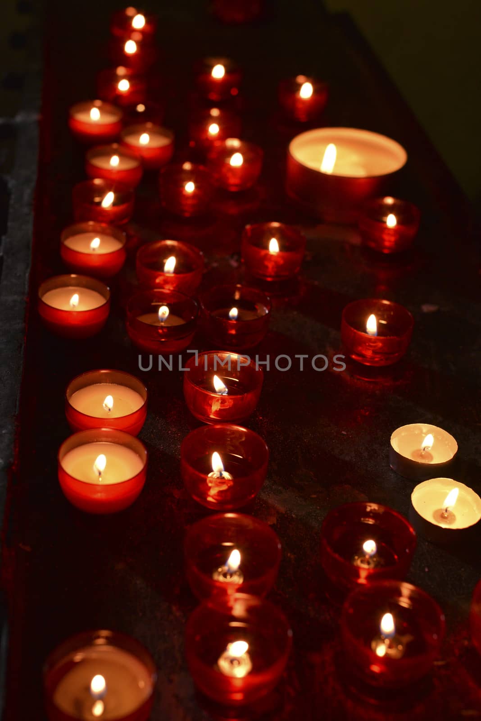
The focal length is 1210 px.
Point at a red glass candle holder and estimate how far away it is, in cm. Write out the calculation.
Pixel: (238, 648)
Edge pixels: (219, 701), (255, 596)
Apparent size = √((255 − 219)² + (701 − 596)²) = 111 px
Actual size ≈ 5.4 cm
Distance from the camera = focal length × actual size ÷ apparent size = 1210 × 5.4 ÷ 111 = 58.9 cm
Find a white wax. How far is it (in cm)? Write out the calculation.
Pixel: (113, 467)
Edge pixels: (61, 461), (142, 464)
Apparent size = √((142 − 61)² + (464 − 461)²) = 81 px
Actual size ≈ 4.4 cm
Distance from the camera = focal length × actual size ÷ apparent size = 1210 × 4.4 ÷ 81 = 65.7 cm
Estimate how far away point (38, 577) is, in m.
0.61
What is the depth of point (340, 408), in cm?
74.1
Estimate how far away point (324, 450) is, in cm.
70.8
